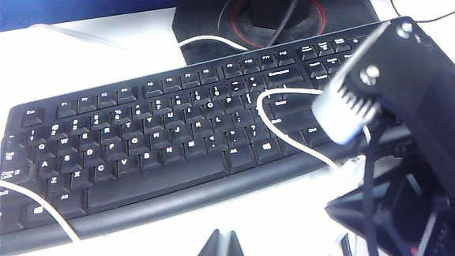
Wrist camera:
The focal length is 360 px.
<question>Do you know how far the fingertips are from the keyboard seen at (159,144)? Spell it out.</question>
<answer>Twenty-three centimetres</answer>
